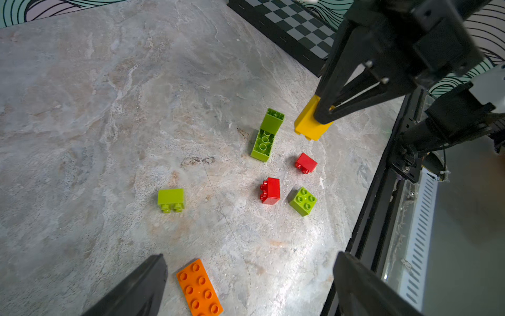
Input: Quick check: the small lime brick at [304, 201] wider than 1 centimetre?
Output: yep
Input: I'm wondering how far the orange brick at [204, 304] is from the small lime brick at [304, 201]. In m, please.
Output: ~0.191 metres
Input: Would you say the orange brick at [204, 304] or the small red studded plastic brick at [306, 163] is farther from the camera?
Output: the small red studded plastic brick
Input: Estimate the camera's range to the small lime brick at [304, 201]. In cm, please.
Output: ~29.0 centimetres
